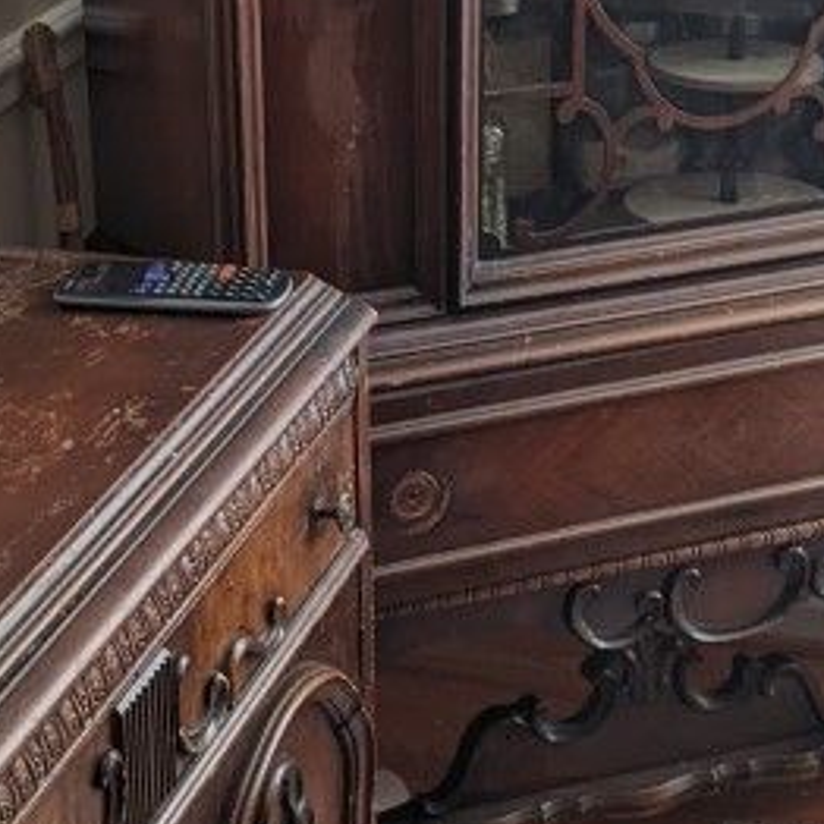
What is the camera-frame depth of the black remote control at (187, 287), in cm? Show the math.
Edges: (56, 284), (287, 294)
Real span across the view ≈ 14.1 cm
Span in the image = sqrt((287 - 56)^2 + (294 - 284)^2) = 231 px
Focal length ≈ 2500 px
Depth = focal length * real span / span in the image = 2500 * 14.1 / 231 = 152.6 cm
